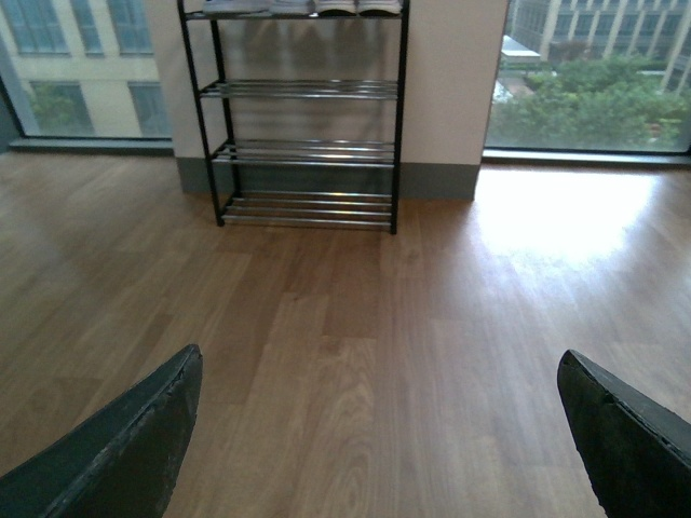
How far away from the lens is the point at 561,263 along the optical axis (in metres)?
1.084

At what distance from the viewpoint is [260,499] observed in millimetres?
590

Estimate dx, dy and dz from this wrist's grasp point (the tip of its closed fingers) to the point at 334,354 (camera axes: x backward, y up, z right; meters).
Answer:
(-0.719, -0.150, -0.030)

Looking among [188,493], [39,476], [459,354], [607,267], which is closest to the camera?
[39,476]

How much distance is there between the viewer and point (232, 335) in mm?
866

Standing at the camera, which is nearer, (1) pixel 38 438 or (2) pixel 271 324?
(1) pixel 38 438

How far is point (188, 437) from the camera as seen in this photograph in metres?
0.092

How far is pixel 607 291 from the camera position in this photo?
98.0 centimetres

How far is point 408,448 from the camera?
651 mm

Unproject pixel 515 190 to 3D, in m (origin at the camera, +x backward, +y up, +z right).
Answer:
(-1.478, 0.255, 0.585)

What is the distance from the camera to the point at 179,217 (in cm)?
130.1

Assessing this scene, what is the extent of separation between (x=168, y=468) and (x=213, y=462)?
2.056 feet

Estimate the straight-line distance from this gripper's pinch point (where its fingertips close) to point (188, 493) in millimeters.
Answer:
619

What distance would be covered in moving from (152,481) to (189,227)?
4.103 ft

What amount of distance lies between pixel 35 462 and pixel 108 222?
1.383m

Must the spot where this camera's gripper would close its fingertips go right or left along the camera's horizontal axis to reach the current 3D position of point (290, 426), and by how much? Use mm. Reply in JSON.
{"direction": "left", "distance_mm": 96}

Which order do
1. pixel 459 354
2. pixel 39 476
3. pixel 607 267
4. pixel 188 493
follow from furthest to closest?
1. pixel 607 267
2. pixel 459 354
3. pixel 188 493
4. pixel 39 476

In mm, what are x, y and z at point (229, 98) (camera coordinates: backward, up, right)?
(-1298, 502, -353)

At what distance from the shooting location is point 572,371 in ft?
0.307

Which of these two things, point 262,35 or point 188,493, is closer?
point 188,493

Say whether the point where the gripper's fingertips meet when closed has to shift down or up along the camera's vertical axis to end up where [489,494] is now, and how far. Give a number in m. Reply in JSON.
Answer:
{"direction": "down", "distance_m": 0.298}

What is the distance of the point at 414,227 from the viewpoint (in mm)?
1252

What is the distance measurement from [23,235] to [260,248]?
685 millimetres

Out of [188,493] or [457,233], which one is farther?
[457,233]

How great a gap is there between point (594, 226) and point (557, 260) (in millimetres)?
268

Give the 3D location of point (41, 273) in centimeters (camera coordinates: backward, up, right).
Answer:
(-104.1, -2.3, -74.4)

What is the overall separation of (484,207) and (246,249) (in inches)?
29.49
